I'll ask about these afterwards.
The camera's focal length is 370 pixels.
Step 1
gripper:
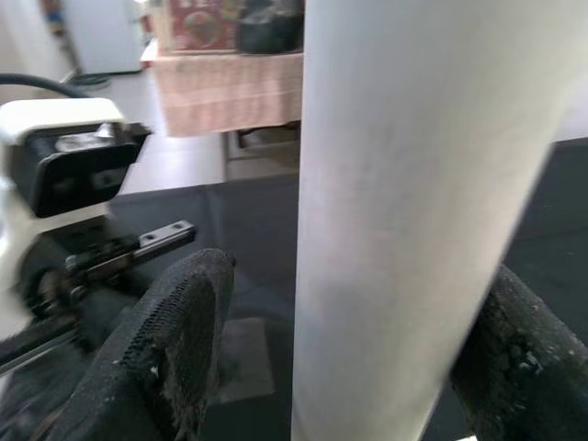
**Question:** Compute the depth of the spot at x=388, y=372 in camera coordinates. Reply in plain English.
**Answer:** The spot at x=388, y=372 appears at a camera distance of 7.1cm.

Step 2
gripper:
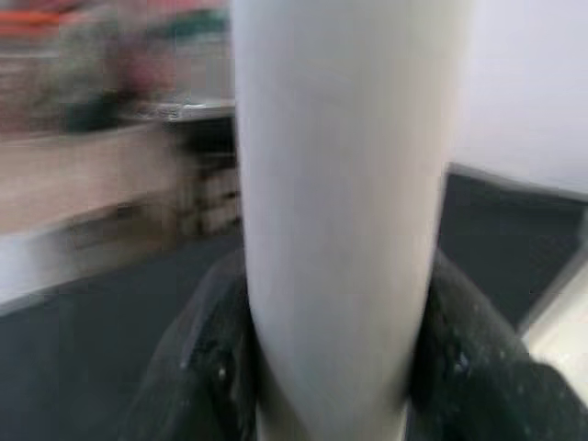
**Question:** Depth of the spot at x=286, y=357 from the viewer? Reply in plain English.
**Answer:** Along the camera's viewing axis, the spot at x=286, y=357 is 6.3cm out.

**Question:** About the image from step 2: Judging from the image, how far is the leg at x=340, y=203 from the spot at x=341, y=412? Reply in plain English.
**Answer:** The segment joining the leg at x=340, y=203 and the spot at x=341, y=412 has a length of 3.8cm.

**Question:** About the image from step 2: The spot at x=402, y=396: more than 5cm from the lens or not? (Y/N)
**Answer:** Y

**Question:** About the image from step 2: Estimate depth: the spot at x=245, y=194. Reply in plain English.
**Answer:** The distance from the camera to the spot at x=245, y=194 is 6.0cm.

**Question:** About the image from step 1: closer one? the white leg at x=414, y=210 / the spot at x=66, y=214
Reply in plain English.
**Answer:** Of the white leg at x=414, y=210 and the spot at x=66, y=214, the shallower in depth is the white leg at x=414, y=210.

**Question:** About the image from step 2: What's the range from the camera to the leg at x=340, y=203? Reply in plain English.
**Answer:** From where the picture was taken, the leg at x=340, y=203 is about 5.3cm away.

